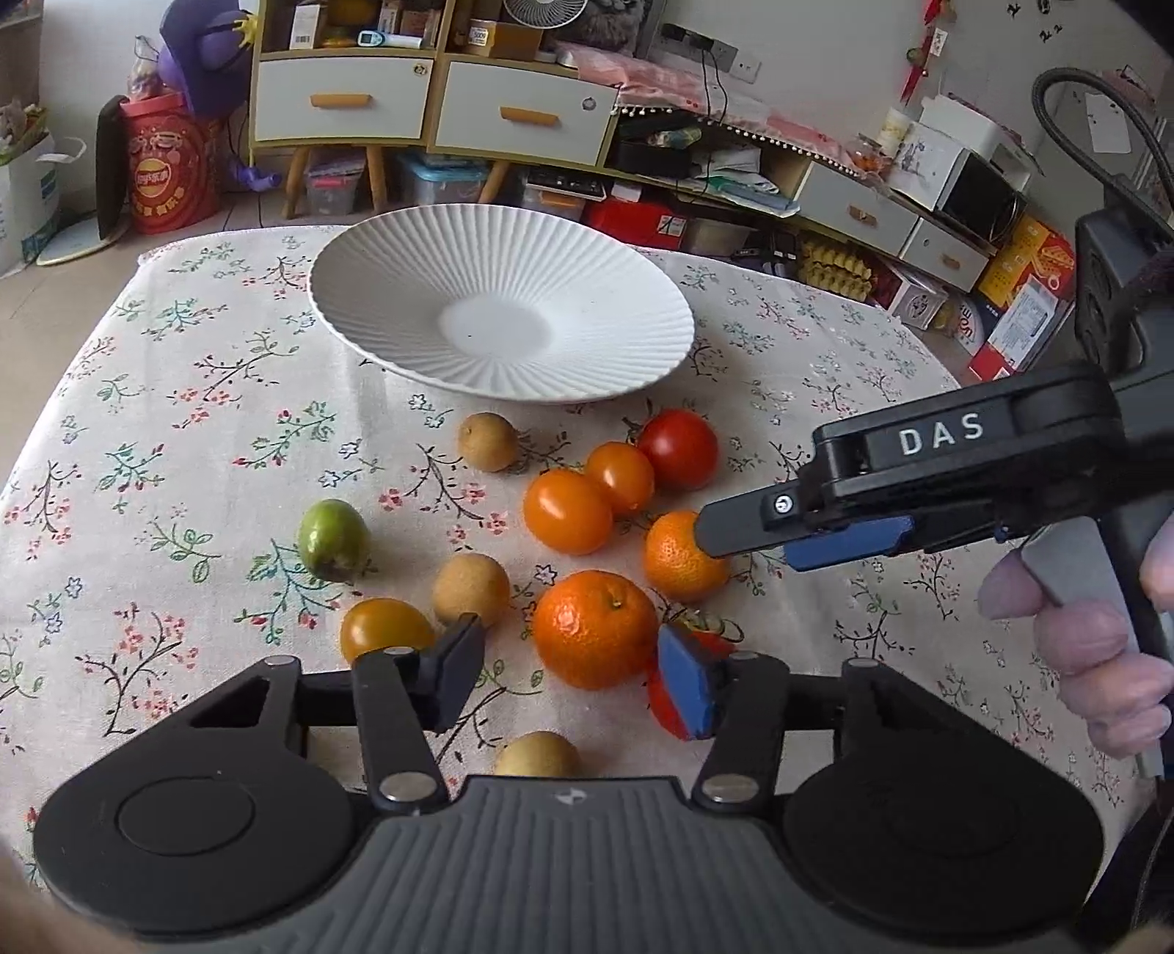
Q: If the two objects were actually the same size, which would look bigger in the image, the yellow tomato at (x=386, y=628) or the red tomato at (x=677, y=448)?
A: The yellow tomato.
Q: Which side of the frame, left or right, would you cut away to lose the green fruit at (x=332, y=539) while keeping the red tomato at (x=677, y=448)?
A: Left.
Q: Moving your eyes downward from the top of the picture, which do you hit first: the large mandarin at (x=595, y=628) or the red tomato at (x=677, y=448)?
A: The red tomato.
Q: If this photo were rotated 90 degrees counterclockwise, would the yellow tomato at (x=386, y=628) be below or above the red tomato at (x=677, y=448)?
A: Below.
